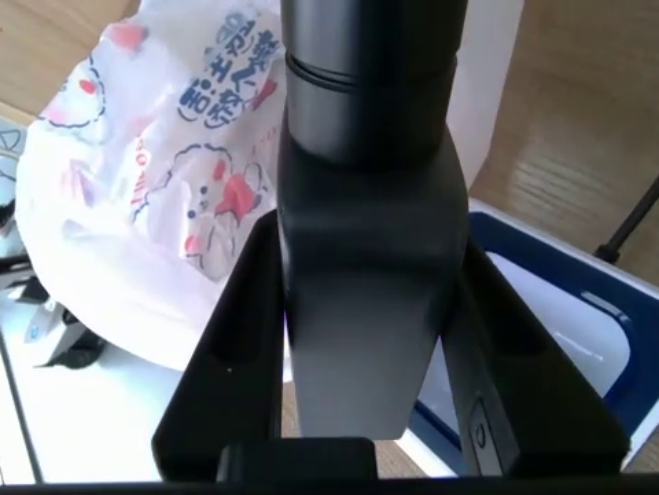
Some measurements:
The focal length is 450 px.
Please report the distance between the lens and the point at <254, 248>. Around 10.8 cm.
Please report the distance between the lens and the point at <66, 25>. Around 57.2 cm.
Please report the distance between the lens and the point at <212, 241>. Around 37.1 cm.
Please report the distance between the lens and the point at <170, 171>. Around 36.2 cm.
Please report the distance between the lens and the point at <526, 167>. Around 23.3 cm.
